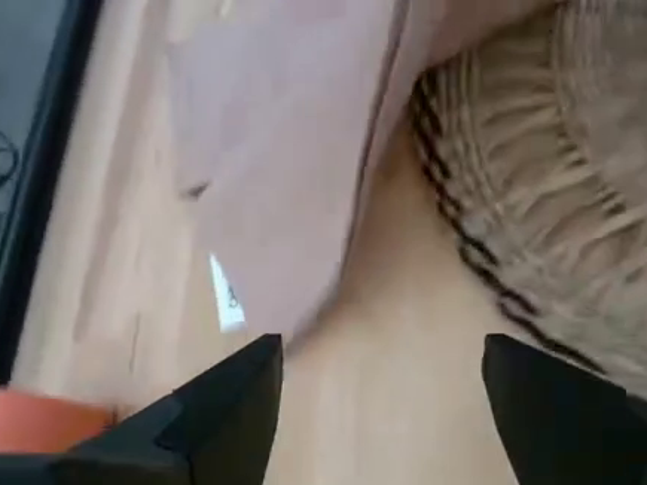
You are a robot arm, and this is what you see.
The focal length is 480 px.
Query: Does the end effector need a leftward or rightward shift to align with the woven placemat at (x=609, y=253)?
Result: The lateral correction needed for the woven placemat at (x=609, y=253) is to the right.
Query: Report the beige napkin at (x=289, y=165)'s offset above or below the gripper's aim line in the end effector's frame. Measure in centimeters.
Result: For the arm to point straight at the beige napkin at (x=289, y=165), its up/down shift in the gripper frame is 2.1 cm up.
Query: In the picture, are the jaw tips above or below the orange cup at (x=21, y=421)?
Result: The jaw tips appear above the orange cup at (x=21, y=421) in the picture.
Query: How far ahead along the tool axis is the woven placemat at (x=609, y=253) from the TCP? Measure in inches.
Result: Along the tool axis, the woven placemat at (x=609, y=253) sits beyond the tool tip by 3.0 in.
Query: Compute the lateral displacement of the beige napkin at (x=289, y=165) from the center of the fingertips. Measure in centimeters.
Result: The sideways correction needed to align the end effector with the beige napkin at (x=289, y=165) is 4.0 cm left.
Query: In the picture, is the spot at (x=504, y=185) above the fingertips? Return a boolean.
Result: True.
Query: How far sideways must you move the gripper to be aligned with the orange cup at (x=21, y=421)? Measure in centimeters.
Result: For the fingers to line up with the orange cup at (x=21, y=421), the hand should shift 16.1 cm left.
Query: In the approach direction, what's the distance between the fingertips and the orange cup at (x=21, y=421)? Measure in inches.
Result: The fingertips would come level with the orange cup at (x=21, y=421) after a forward move of 3.5 in.
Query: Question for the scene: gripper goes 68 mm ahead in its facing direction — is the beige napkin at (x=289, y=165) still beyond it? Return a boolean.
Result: true
